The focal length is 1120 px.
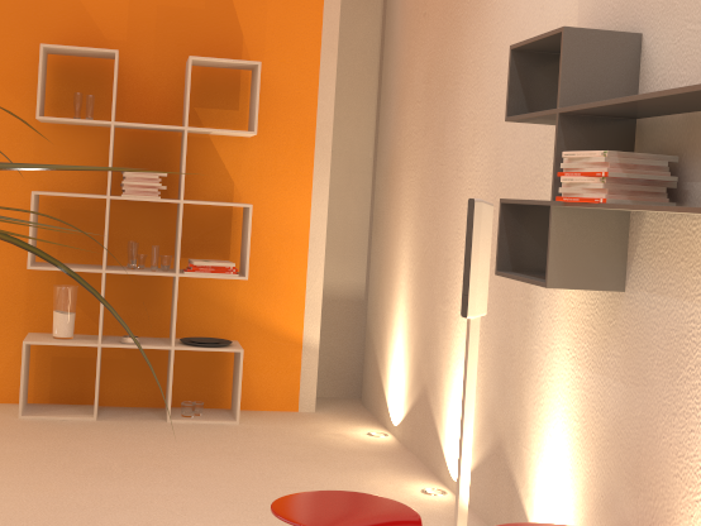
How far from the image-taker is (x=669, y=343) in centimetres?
316

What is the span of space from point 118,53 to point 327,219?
1.56 m

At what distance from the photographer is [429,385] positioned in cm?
555

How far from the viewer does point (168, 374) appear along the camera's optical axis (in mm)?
6252

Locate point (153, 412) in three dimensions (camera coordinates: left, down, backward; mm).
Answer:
(1115, 847, -6375)

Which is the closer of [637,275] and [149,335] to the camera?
[637,275]

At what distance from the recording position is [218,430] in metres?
6.03

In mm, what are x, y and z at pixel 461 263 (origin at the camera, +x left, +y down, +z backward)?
(-503, 1, -5123)

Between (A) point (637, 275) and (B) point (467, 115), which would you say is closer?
(A) point (637, 275)

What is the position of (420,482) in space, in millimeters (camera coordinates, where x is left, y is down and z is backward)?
(-322, 1008, -5222)

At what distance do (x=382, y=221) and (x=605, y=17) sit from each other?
10.4 ft

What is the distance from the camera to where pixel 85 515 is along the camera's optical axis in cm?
436

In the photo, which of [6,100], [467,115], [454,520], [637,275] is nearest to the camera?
[637,275]

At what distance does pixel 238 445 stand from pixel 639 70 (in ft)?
10.2

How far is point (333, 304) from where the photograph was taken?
719 cm

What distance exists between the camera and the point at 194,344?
6167 mm

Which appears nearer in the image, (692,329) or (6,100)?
(692,329)

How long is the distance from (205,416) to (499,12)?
286 centimetres

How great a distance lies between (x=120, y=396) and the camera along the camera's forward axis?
647 cm

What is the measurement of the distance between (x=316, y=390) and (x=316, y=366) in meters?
0.56

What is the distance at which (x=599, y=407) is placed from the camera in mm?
3600

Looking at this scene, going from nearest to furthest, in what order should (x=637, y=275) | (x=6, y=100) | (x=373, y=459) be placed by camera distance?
(x=637, y=275) < (x=373, y=459) < (x=6, y=100)

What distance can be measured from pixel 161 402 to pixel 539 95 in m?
3.48
